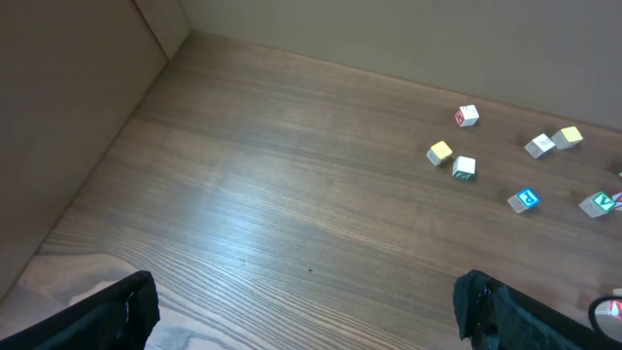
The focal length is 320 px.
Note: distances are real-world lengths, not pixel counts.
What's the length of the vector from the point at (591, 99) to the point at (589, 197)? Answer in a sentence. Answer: The distance from the point at (591, 99) to the point at (589, 197) is 18.9 cm.
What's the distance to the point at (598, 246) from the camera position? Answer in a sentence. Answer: The image puts the point at (598, 246) at a depth of 53.2 cm.
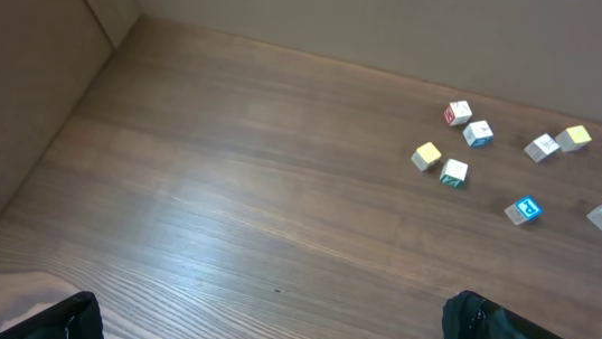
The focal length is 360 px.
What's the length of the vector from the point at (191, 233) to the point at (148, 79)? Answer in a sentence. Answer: The distance from the point at (191, 233) to the point at (148, 79) is 34.2 cm.
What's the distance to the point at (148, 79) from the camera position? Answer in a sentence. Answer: The image puts the point at (148, 79) at a depth of 71.2 cm.
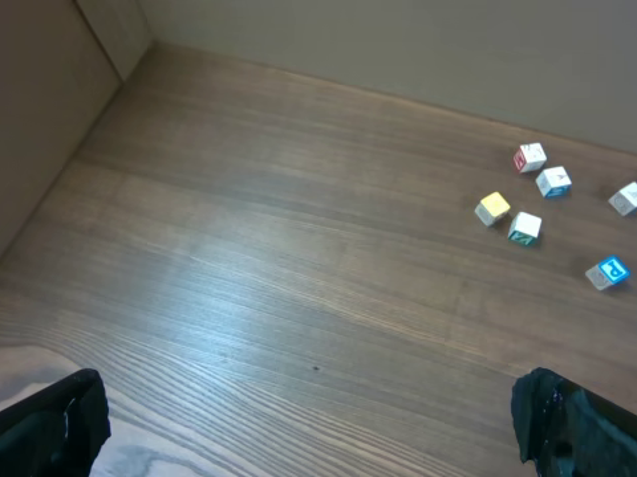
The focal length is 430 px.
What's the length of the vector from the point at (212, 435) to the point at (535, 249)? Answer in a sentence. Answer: The distance from the point at (212, 435) to the point at (535, 249) is 48.5 cm.
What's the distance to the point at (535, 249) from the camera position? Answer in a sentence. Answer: The image puts the point at (535, 249) at a depth of 59.3 cm.
